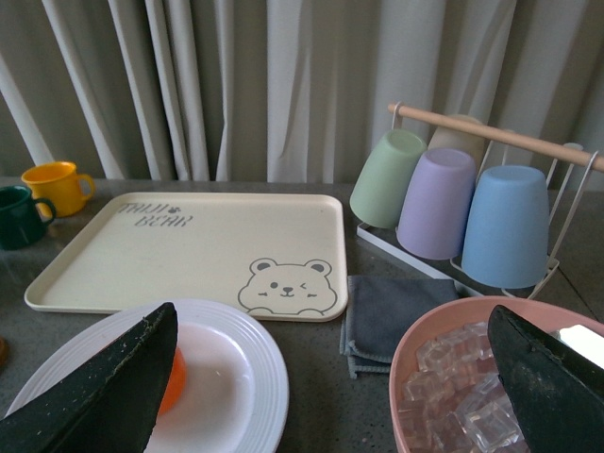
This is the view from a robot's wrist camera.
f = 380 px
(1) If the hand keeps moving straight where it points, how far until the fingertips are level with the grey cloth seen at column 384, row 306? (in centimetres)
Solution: That'd be 23.7 cm.
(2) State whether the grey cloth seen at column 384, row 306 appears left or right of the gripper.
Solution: Right for the grey cloth seen at column 384, row 306.
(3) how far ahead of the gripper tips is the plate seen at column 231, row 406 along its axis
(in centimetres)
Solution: 12.5 cm ahead.
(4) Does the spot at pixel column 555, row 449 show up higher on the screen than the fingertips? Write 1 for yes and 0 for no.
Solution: 0.
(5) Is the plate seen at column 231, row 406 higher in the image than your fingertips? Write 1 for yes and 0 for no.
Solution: 0.
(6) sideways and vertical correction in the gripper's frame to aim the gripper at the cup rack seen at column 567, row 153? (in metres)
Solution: The alignment correction needed for the cup rack seen at column 567, row 153 in the gripper frame is 0.255 m to the right and 0.049 m down.
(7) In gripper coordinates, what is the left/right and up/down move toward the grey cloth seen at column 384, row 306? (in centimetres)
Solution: The gripper should go 8.0 cm to the right and 20.5 cm down.
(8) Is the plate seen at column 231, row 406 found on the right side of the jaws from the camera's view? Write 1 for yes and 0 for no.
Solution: 0
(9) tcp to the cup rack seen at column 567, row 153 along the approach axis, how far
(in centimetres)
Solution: About 28.4 cm along the axis.
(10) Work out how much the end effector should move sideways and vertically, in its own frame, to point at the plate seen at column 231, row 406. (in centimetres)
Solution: To center the plate seen at column 231, row 406 on the tool axis, the gripper moves 6.8 cm to the left and 21.9 cm down.
